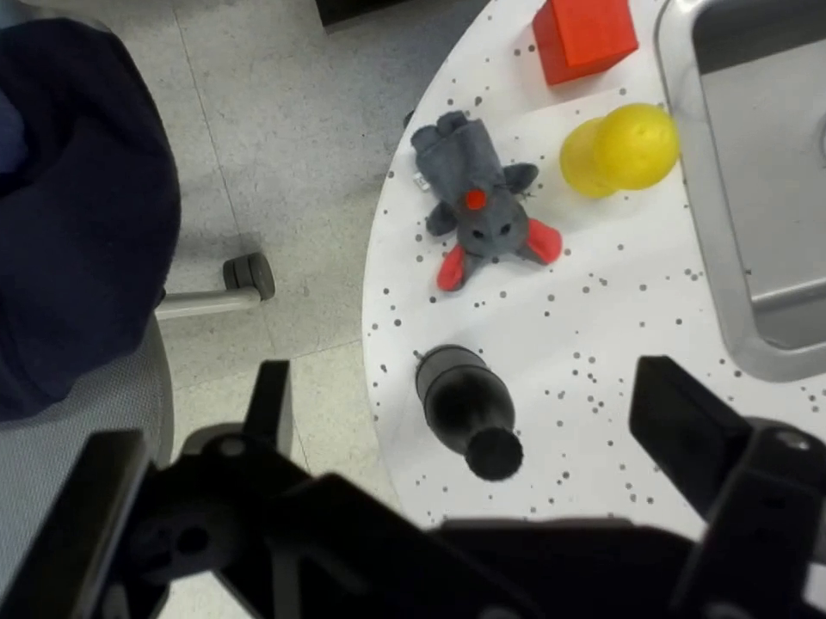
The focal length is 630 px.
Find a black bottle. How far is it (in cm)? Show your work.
Pixel: (459, 388)
Edge pixels: (441, 440), (503, 383)
Size in pixels = √((503 − 441)² + (440 − 383)²) = 84 px
Real size ≈ 3.0 cm
Depth = focal length × real size ÷ size in pixels = 630 × 3.0 ÷ 84 = 22.5 cm
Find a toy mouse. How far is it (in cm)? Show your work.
Pixel: (475, 186)
Edge pixels: (455, 111), (497, 255)
Size in pixels = √((497 − 455)² + (255 − 111)²) = 150 px
Real size ≈ 6.0 cm
Depth = focal length × real size ÷ size in pixels = 630 × 6.0 ÷ 150 = 25.2 cm
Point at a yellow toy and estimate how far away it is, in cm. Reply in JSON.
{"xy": [620, 151], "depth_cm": 23.0}
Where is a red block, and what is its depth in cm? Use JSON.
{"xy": [586, 37], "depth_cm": 24.2}
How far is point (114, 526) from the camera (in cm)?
9.1
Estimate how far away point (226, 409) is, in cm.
85.0
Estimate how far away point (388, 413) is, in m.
0.29
